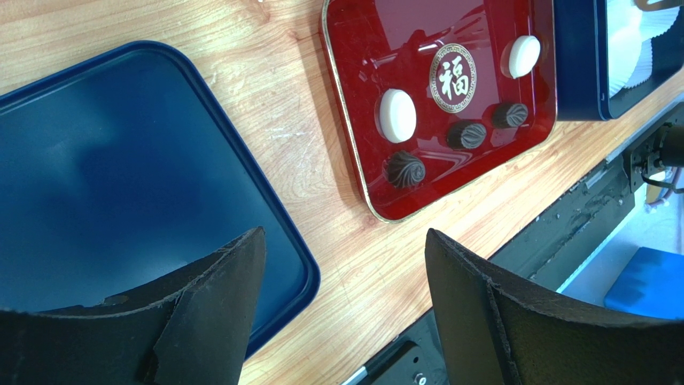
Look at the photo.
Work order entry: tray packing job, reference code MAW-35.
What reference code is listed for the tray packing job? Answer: The reference code listed is MAW-35.
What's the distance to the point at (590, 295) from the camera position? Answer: Approximately 501 mm.
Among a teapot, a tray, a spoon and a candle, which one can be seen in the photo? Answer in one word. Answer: Tray
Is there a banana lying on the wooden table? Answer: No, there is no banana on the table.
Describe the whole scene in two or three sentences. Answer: A gripper with two black fingers is held over a light wooden table. On the table are an empty dark blue tray and a shiny red tray with a gold emblem, holding dark swirled pieces and white rounded ones. A blue container with white fluted paper-like cups sits at the upper right, and dark equipment is visible beyond the table's edge.
